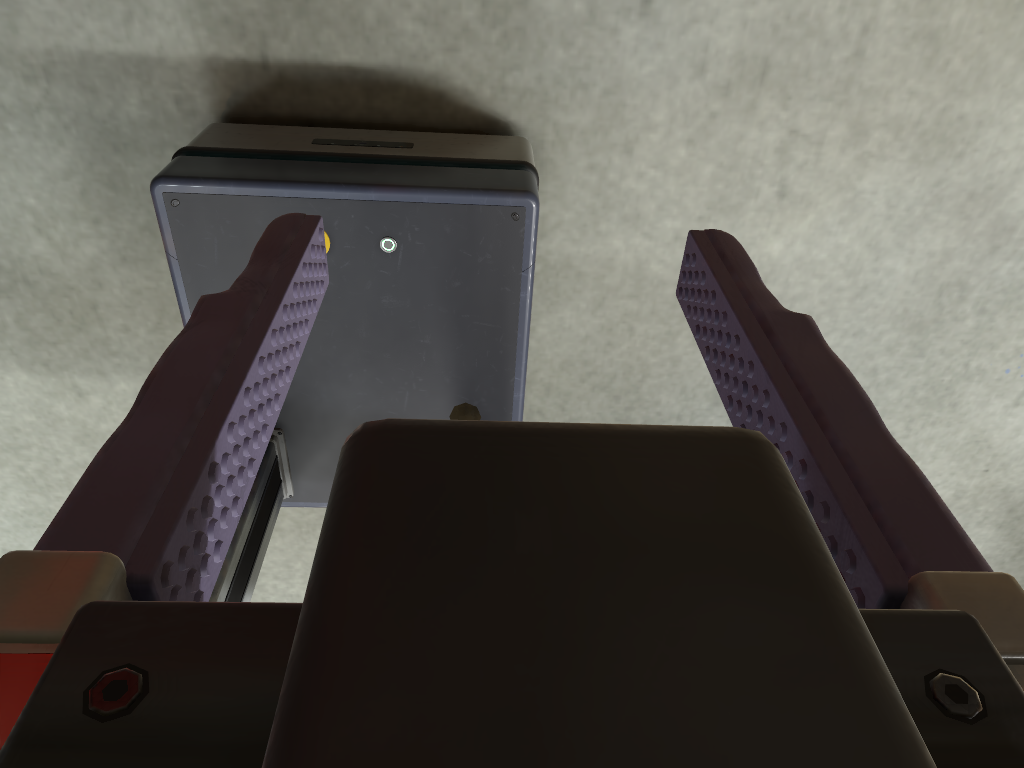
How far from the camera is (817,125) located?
1.116 metres

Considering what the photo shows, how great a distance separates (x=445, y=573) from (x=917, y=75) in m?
1.289

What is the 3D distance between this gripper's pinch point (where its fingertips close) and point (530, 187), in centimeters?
78.2

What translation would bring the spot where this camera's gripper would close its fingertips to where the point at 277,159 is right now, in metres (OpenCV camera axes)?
(-0.308, -0.266, 0.789)

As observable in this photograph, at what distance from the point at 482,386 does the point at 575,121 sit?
42.8 cm

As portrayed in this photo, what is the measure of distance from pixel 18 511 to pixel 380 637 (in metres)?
1.858

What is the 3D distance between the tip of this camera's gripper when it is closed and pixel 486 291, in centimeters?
81.6

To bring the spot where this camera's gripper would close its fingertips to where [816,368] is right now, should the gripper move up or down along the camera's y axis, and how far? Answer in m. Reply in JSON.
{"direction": "down", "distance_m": 0.027}

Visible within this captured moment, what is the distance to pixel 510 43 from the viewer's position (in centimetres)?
103.6

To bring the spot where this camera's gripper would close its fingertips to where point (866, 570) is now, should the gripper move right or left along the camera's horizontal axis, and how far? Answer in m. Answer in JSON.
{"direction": "right", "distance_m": 0.044}

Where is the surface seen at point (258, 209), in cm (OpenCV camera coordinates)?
(-31.5, -21.7, 90.0)

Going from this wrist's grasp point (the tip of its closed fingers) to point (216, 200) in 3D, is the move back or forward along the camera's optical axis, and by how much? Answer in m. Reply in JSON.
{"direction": "forward", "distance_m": 0.725}

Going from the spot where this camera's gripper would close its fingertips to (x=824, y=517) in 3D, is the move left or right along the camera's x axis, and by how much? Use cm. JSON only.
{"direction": "right", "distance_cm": 4.3}

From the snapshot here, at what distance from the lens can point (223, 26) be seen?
3.324 ft

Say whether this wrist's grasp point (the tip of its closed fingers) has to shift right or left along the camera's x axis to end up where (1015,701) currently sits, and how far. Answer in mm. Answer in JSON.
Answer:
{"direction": "right", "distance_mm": 43}

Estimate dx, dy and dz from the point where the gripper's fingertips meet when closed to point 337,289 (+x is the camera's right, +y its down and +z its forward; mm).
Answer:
(-232, -97, 802)

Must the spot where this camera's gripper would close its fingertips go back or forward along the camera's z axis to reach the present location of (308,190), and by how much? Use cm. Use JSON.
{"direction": "forward", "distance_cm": 72.3}

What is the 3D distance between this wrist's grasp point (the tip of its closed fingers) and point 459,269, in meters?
0.801

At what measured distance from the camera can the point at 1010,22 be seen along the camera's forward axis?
1038 millimetres

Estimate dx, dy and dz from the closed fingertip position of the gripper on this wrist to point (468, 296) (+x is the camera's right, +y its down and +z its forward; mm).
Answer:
(-57, -89, 813)
